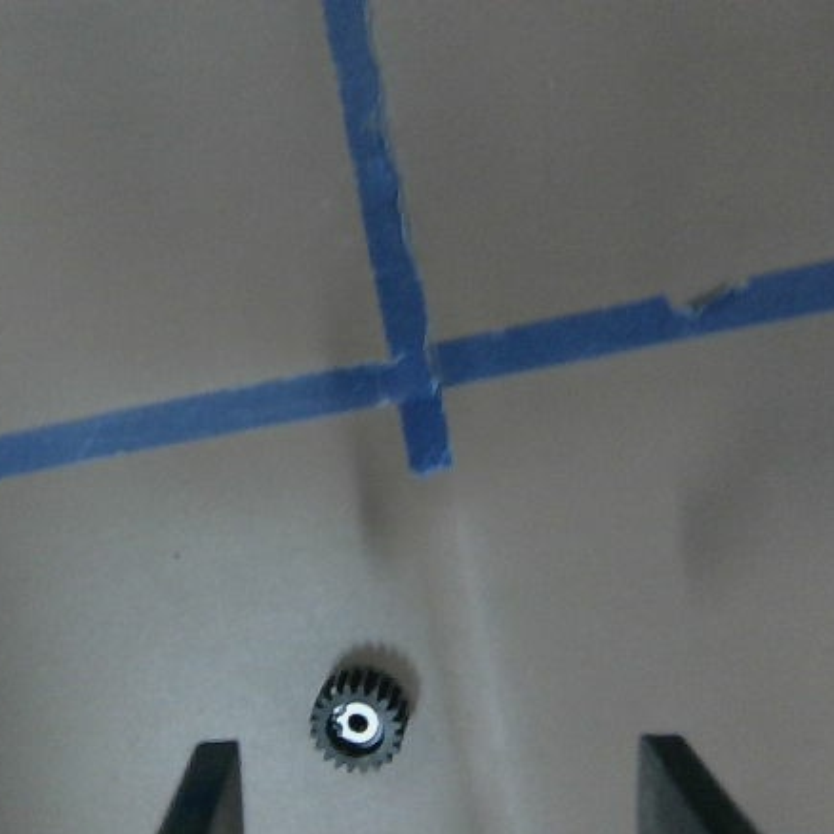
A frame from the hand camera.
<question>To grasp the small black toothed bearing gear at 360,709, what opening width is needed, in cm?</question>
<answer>2.1cm</answer>
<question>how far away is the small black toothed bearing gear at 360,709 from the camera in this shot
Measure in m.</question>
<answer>0.201m</answer>
